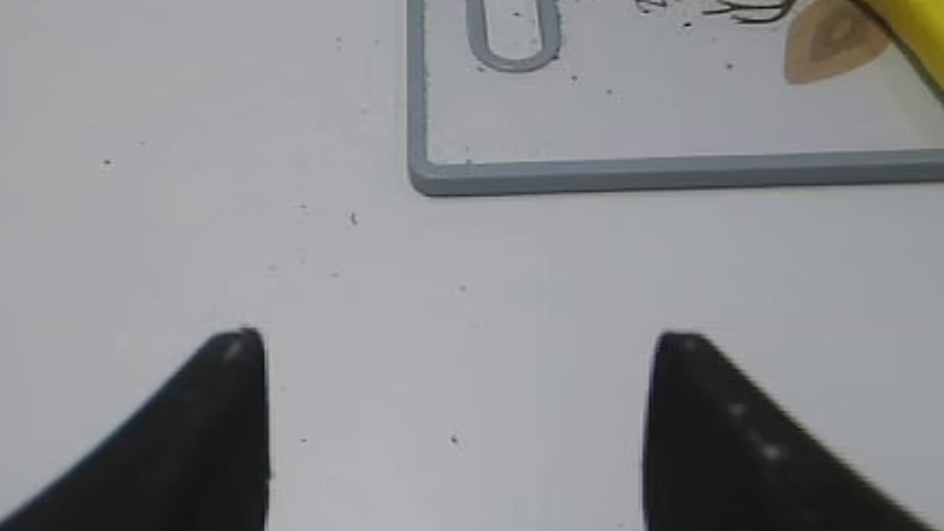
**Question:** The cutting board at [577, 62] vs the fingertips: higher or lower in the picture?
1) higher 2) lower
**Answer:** 1

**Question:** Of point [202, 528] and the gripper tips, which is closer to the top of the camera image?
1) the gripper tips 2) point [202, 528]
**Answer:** 1

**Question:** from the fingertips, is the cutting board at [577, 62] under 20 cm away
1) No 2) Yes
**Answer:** 1

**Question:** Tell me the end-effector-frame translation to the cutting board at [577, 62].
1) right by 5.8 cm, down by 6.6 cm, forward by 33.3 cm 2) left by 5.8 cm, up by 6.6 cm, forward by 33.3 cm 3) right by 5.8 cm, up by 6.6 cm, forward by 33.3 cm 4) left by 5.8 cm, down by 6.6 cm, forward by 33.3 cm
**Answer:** 1

